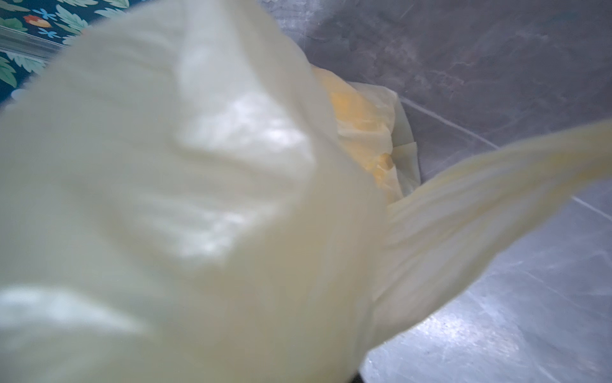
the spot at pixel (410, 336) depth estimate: 20 cm
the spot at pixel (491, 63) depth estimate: 16 cm
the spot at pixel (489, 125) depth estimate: 16 cm
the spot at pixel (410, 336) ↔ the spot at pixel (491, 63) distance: 22 cm
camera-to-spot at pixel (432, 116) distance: 18 cm
